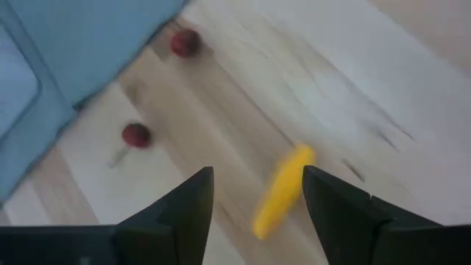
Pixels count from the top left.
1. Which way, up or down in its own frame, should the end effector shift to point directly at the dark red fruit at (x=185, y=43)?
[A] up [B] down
A
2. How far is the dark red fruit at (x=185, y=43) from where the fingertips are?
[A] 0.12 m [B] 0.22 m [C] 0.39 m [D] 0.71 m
A
